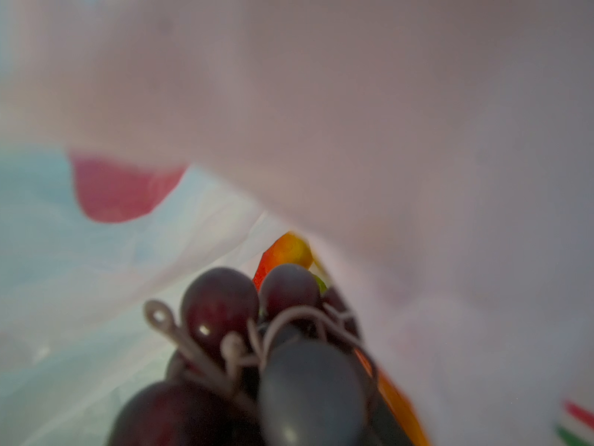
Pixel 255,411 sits 0.063 meters from the camera.
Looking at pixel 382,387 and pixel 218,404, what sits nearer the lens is pixel 218,404.
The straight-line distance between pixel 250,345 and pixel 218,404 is 0.015 meters.
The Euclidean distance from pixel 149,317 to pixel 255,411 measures 0.041 meters.
